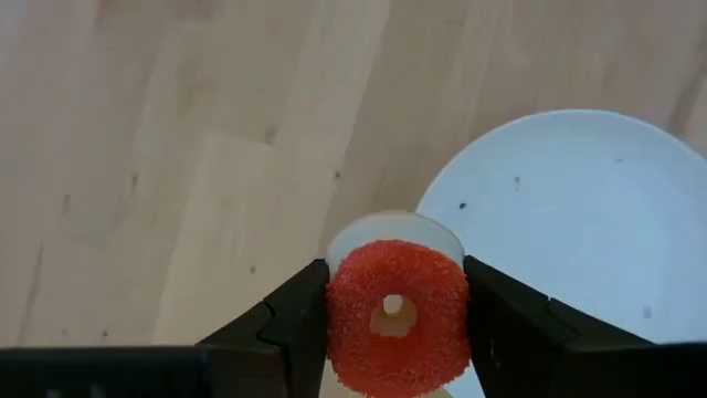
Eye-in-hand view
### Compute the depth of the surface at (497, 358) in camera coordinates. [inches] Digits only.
3.1

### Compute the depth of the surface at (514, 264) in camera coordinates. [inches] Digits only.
8.6

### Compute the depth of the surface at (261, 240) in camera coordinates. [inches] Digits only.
9.0

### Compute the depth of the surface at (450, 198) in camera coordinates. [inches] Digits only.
8.4

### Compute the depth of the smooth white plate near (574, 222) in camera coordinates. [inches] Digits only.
8.5

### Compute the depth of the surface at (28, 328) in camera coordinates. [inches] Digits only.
9.4

